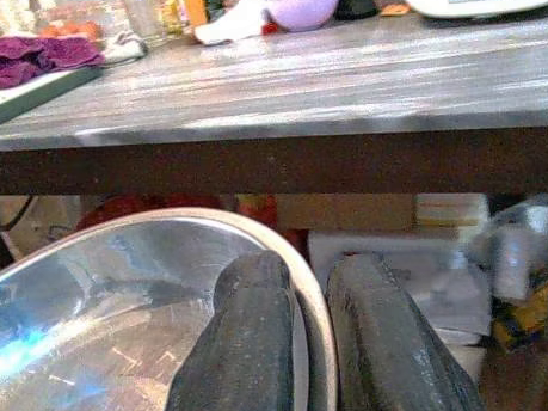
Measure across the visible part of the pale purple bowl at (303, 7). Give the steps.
Actual size: about 12.1 cm
Edges: (270, 13), (337, 3)
Size in pixels = sqrt((337 - 270)^2 + (13 - 3)^2) = 68 px
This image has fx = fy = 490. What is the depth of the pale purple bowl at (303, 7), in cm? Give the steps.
Distance from the camera = focal length * actual size / size in pixels = 490 * 12.1 / 68 = 87.2 cm
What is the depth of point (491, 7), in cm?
68.5
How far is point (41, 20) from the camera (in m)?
1.165
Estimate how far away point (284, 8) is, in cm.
85.8
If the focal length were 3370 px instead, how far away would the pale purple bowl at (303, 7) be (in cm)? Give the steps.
Distance from the camera = focal length * actual size / size in pixels = 3370 * 12.1 / 68 = 599.7 cm
